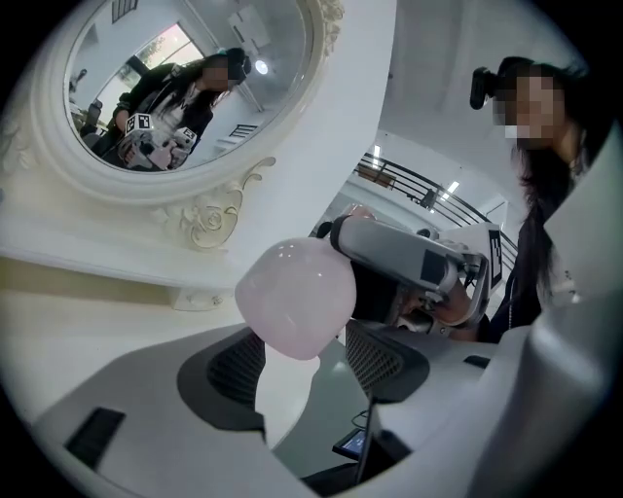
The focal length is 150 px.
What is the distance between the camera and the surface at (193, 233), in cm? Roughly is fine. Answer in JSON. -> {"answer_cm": 29}
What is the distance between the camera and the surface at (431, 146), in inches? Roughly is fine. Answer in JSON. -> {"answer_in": 108}
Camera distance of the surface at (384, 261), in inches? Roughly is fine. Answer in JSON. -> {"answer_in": 3}
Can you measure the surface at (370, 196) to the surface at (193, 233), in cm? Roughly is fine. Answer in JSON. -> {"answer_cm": 304}
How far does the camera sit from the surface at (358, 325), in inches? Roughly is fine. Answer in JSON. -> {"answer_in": 3}
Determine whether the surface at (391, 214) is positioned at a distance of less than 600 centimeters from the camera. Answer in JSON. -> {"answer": true}
